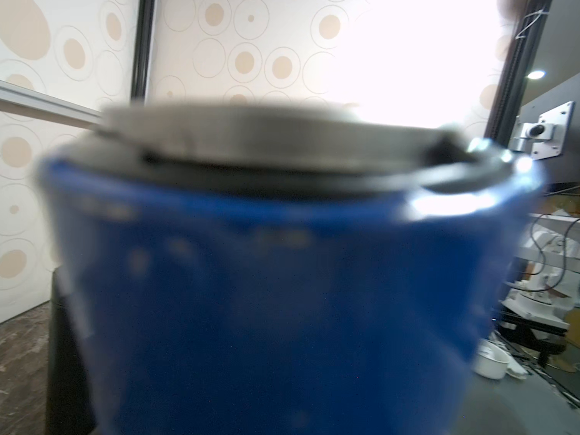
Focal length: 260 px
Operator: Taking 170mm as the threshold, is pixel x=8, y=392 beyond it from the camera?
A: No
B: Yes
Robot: B
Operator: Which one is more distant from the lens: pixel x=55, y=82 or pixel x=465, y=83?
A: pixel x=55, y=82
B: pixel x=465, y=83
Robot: B
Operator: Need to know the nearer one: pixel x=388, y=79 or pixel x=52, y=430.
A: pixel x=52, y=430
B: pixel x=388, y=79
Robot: A
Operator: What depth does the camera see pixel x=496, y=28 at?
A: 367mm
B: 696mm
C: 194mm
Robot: B
